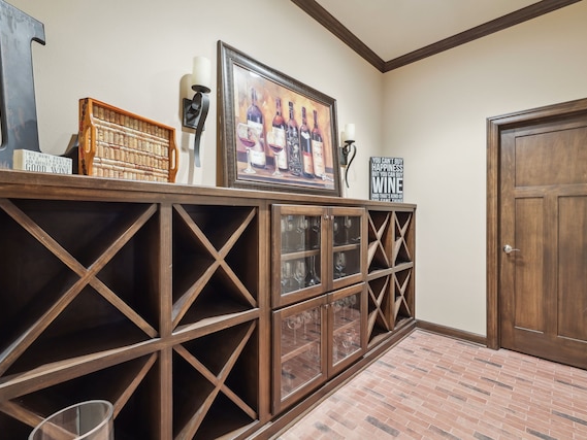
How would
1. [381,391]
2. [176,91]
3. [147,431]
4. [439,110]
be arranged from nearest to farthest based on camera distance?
[147,431] < [176,91] < [381,391] < [439,110]

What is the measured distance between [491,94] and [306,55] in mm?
1749

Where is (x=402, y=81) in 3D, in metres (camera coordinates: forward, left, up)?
(3.31, -1.23, 1.55)

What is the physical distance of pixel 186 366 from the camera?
62.7 inches

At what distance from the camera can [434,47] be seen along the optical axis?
3010mm

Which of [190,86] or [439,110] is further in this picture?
[439,110]

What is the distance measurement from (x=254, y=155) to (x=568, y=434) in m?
2.48

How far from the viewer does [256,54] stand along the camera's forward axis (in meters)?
2.11

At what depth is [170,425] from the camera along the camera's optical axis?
4.00ft

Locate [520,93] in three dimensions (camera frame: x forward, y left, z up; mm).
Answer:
(2552, -1995, 1113)

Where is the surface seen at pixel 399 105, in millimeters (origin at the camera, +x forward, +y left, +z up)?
(3343, -1207, 1294)

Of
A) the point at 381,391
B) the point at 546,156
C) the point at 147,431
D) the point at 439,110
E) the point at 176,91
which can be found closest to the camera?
the point at 147,431

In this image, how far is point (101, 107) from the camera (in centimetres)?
125

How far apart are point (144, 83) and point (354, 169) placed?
2.06 metres

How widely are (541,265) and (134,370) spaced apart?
3.09 metres

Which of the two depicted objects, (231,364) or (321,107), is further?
(321,107)

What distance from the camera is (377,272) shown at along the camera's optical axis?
2510mm

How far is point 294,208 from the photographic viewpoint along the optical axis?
1694mm

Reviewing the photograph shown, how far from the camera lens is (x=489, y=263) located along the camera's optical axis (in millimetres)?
2719

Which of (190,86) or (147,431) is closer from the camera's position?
(147,431)

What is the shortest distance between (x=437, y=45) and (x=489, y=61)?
0.53 m

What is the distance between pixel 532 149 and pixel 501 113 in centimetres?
42

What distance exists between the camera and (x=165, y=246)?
1.19 meters
